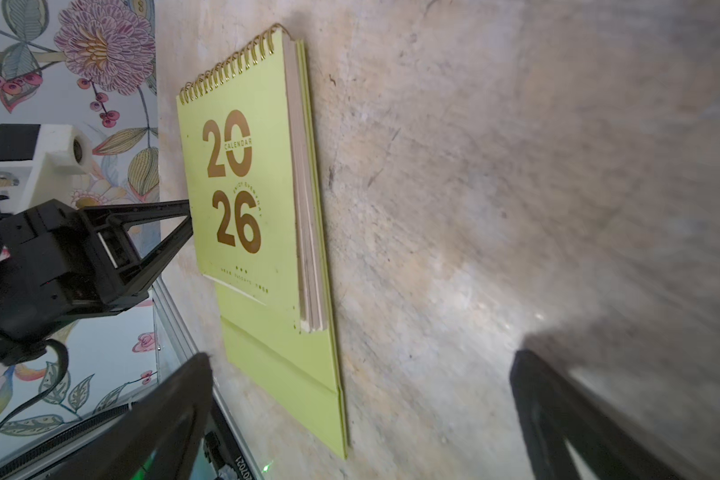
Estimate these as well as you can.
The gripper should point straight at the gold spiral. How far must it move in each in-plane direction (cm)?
Left 6.0 centimeters, up 8.2 centimeters
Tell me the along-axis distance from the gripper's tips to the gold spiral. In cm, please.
10.6 centimeters
